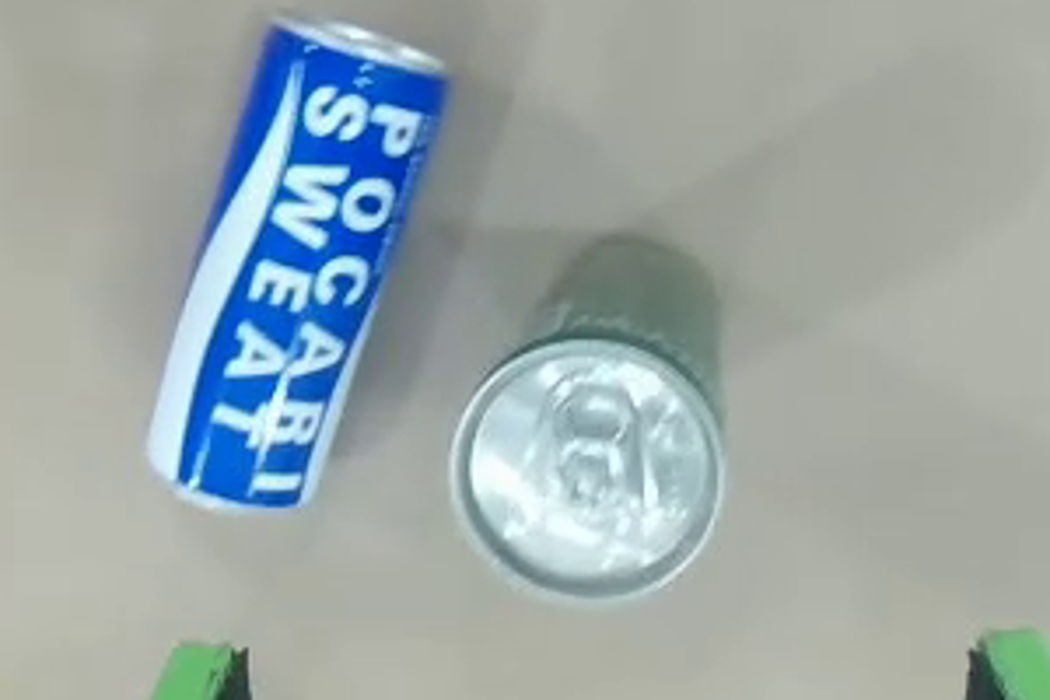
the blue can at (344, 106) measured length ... 13.3 cm
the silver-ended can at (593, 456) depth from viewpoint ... 23.8 cm
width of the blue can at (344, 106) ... 4.7 cm
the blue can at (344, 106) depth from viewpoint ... 31.4 cm
